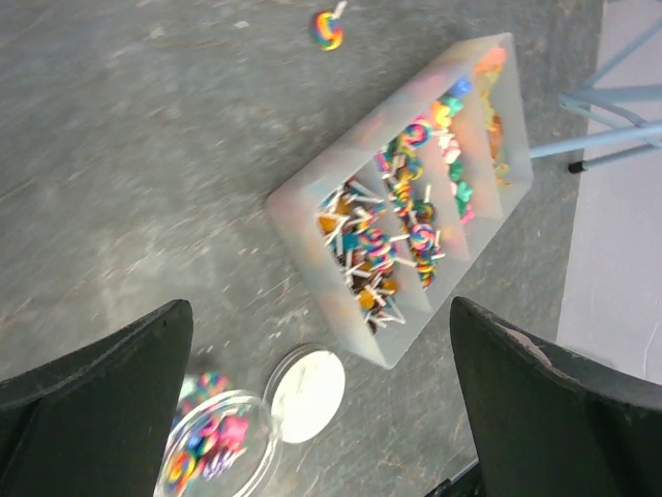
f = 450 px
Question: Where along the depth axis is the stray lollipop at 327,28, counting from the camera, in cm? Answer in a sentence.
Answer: The picture puts the stray lollipop at 327,28 at a depth of 33.5cm.

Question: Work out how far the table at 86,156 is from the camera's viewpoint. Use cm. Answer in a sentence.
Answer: From the viewpoint of this photo, the table at 86,156 is 24.3cm away.

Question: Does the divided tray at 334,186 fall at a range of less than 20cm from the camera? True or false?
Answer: false

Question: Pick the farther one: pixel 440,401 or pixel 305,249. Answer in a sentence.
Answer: Between pixel 440,401 and pixel 305,249, the greater distance from the camera belongs to pixel 440,401.

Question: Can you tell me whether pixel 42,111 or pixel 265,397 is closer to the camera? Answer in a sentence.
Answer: Comparing pixel 42,111 with pixel 265,397, the nearer to the camera is pixel 42,111.

